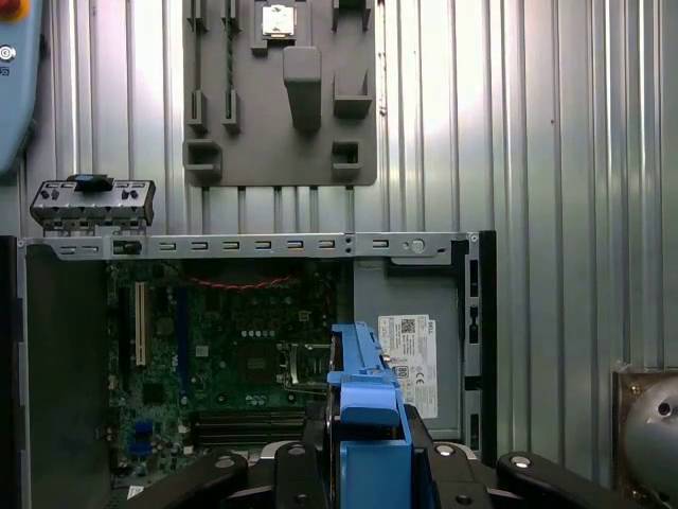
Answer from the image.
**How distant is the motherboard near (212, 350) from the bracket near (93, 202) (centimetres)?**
About 19.3 centimeters

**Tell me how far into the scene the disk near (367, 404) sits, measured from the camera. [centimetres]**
About 12.5 centimeters

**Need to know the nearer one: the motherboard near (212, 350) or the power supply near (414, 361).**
The power supply

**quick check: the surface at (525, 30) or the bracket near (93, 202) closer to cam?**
The bracket near (93, 202)

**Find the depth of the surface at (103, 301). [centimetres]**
About 43.4 centimeters

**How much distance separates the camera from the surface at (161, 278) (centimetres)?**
About 44.1 centimeters

